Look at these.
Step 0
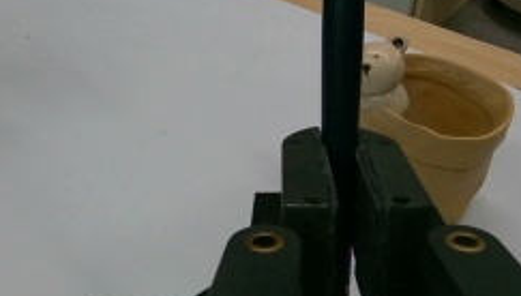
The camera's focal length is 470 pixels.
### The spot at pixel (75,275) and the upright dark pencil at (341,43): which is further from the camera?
spot at pixel (75,275)

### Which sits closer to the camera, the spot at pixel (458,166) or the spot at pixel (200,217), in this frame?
spot at pixel (458,166)

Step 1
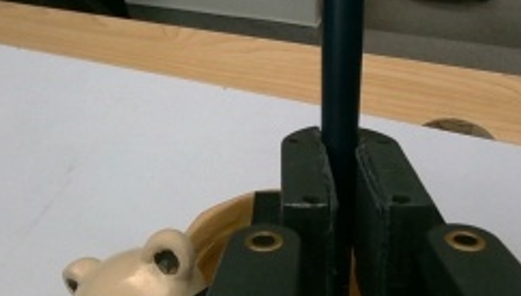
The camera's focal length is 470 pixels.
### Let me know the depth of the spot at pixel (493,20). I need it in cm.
151.8

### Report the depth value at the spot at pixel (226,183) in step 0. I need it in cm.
29.0

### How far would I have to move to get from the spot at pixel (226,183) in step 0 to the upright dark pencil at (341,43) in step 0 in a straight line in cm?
20.9

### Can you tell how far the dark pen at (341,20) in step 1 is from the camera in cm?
8.9

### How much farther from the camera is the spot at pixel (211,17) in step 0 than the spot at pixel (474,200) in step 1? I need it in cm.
23.7

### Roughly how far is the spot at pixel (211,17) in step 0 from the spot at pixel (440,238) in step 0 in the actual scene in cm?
41.3

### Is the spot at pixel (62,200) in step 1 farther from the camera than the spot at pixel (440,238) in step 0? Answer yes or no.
yes

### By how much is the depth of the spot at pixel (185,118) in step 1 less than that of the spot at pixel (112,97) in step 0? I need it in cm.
6.6

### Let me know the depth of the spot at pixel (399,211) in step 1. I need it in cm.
7.5

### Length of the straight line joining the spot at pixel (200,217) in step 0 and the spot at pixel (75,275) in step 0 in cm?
6.9

